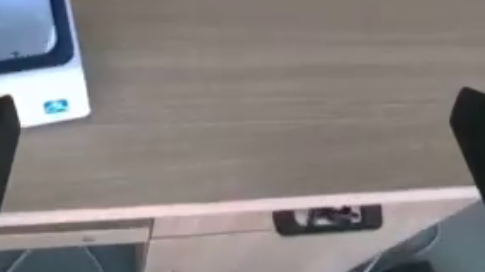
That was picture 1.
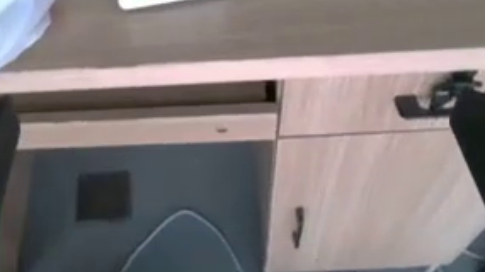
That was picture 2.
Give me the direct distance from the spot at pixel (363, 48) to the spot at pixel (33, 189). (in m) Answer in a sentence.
Measured in 3D, the distance from the spot at pixel (363, 48) to the spot at pixel (33, 189) is 0.923 m.

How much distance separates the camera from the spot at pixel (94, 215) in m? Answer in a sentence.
In this image, the depth of the spot at pixel (94, 215) is roughly 1.142 m.

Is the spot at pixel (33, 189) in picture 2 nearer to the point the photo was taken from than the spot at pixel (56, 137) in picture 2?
No

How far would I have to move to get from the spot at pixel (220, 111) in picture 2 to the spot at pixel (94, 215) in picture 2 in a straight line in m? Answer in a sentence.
The 3D distance between the spot at pixel (220, 111) in picture 2 and the spot at pixel (94, 215) in picture 2 comes to 0.697 m.

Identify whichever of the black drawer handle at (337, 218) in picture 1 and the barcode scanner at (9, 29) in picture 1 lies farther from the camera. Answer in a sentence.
Out of the black drawer handle at (337, 218) in picture 1 and the barcode scanner at (9, 29) in picture 1, the one further from the camera is the black drawer handle.

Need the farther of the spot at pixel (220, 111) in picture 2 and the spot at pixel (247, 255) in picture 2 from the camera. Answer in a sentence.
Between the spot at pixel (220, 111) in picture 2 and the spot at pixel (247, 255) in picture 2, the greater distance from the camera belongs to the spot at pixel (247, 255) in picture 2.

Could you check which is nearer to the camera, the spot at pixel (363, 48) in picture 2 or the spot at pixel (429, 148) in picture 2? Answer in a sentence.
For the spot at pixel (363, 48) in picture 2 versus the spot at pixel (429, 148) in picture 2, closer to the camera is the spot at pixel (363, 48) in picture 2.

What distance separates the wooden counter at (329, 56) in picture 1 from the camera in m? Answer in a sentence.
The z-distance from the camera to the wooden counter at (329, 56) in picture 1 is 0.497 m.

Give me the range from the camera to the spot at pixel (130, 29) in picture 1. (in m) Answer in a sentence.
The range from the camera to the spot at pixel (130, 29) in picture 1 is 0.466 m.

